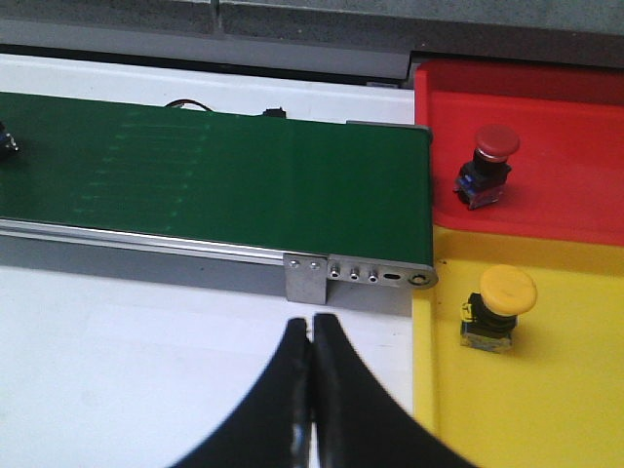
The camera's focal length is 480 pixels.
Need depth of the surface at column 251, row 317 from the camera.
The depth is 39.7 cm.

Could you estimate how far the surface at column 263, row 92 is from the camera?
Around 58.0 cm.

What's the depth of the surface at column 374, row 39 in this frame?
53.1 cm.

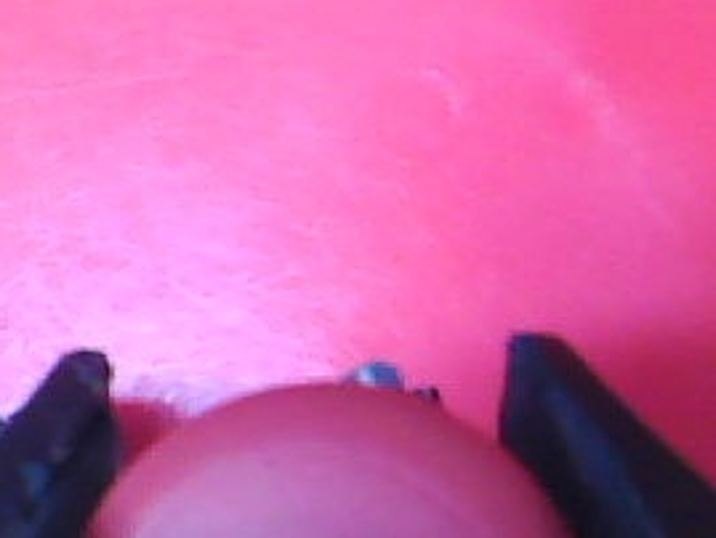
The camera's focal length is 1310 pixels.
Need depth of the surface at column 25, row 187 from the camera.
The depth is 22.6 cm.

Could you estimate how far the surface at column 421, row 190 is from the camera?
Around 22.0 cm.

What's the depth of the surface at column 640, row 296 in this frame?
21.5 cm.

